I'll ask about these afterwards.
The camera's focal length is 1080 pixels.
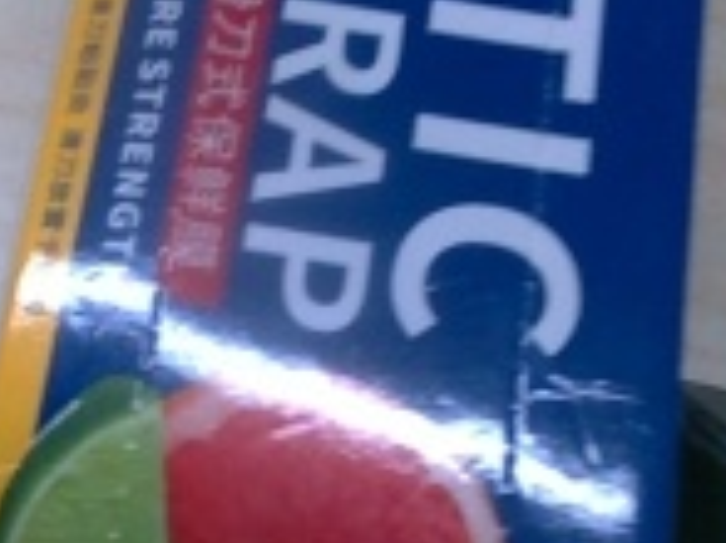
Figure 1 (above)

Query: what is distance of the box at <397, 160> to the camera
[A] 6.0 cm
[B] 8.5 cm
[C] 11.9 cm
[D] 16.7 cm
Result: B
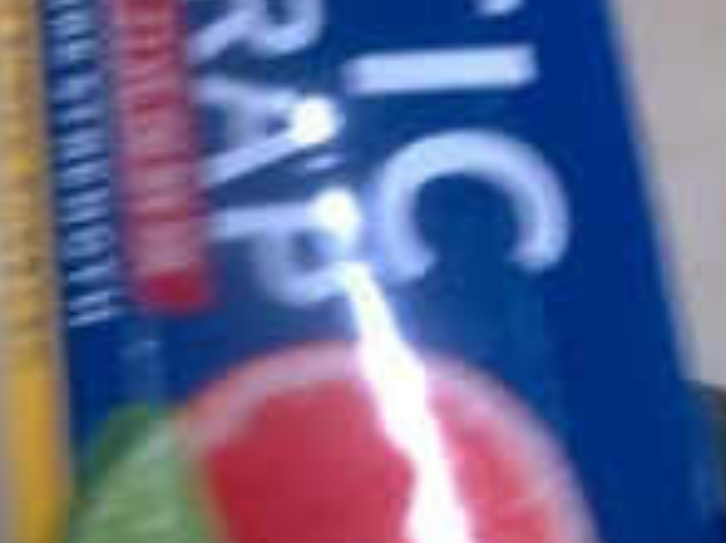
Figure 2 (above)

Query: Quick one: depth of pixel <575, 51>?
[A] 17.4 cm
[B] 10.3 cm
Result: B
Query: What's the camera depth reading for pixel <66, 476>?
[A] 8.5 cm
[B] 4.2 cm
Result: A
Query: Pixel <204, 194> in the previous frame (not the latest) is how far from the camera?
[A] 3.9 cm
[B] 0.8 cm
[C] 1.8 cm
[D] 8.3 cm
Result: D
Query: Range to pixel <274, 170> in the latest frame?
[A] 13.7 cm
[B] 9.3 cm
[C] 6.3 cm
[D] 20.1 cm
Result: B
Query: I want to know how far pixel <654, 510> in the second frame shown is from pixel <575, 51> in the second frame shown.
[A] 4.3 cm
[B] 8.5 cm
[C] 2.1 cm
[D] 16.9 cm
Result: A
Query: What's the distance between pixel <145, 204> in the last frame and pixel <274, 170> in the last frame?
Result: 1.1 cm.
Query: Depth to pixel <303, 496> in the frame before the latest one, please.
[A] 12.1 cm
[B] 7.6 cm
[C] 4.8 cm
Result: B
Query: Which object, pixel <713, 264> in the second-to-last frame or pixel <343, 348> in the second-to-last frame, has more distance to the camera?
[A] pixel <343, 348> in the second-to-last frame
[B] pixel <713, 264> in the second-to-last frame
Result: B
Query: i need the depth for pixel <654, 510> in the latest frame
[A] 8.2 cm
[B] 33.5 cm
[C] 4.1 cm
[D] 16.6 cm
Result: A
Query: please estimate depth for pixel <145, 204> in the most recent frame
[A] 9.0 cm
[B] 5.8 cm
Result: A
